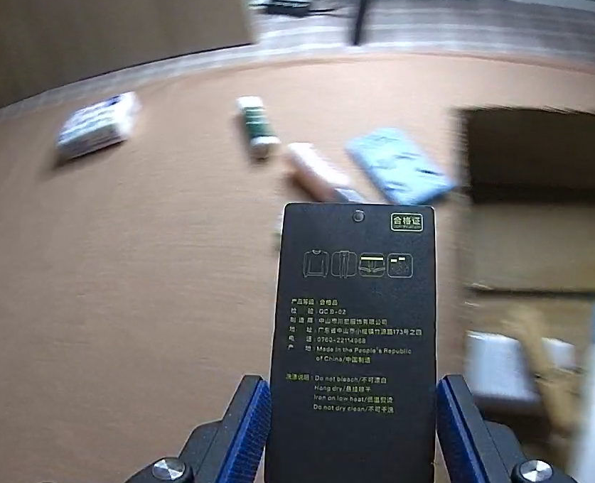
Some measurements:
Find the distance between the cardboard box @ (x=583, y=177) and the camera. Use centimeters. About 23.7 centimetres.
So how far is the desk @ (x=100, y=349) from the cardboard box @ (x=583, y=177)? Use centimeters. About 33.4 centimetres.
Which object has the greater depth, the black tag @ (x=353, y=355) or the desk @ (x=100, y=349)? The desk.
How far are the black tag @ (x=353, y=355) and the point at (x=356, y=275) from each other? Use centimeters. About 2.5 centimetres.
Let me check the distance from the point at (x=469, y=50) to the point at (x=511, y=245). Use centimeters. About 23.2 centimetres.
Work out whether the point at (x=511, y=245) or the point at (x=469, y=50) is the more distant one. The point at (x=469, y=50).
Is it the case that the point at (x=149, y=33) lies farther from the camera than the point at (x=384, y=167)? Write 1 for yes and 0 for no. 1
